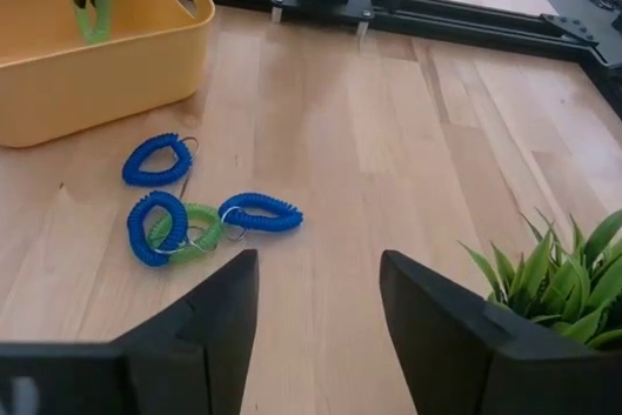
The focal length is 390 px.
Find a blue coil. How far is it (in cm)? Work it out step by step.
Position in the image: (141, 178)
Endpoints: (122, 173), (188, 151)
Span in the image = sqrt((188 - 122)^2 + (173 - 151)^2) = 70 px
Physical span ≈ 5.2 cm
Depth = focal length * physical span / span in the image = 390 * 5.2 / 70 = 29.0 cm
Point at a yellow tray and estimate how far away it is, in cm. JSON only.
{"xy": [37, 86], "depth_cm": 25.4}
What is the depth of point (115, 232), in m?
0.26
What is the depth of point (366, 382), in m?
0.23
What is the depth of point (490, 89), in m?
0.45
